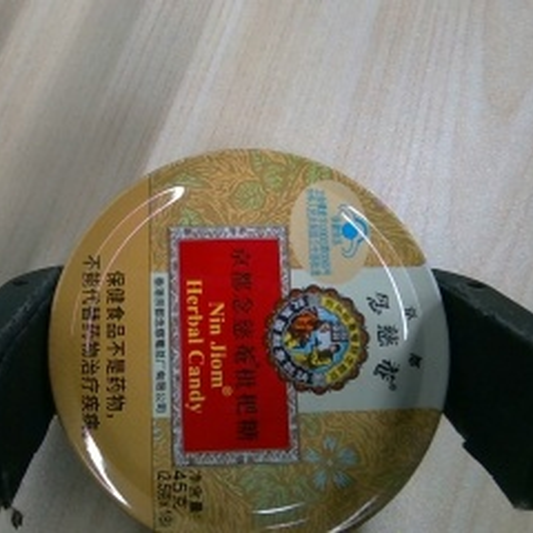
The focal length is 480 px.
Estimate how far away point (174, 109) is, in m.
0.117
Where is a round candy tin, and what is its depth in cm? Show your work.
Position in the image: (247, 323)
Edges: (52, 340), (445, 340)
Size in pixels = 445 - 52 = 393 px
Physical size ≈ 6.5 cm
Distance from the camera = focal length * physical size / size in pixels = 480 * 6.5 / 393 = 7.9 cm
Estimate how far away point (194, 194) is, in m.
0.081
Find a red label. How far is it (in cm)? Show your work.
Position in the image: (234, 394)
Edges: (226, 238), (236, 449)
Size in pixels = sqrt((236 - 226)^2 + (449 - 238)^2) = 211 px
Physical size ≈ 3.3 cm
Distance from the camera = focal length * physical size / size in pixels = 480 * 3.3 / 211 = 7.5 cm
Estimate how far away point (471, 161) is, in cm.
11.9
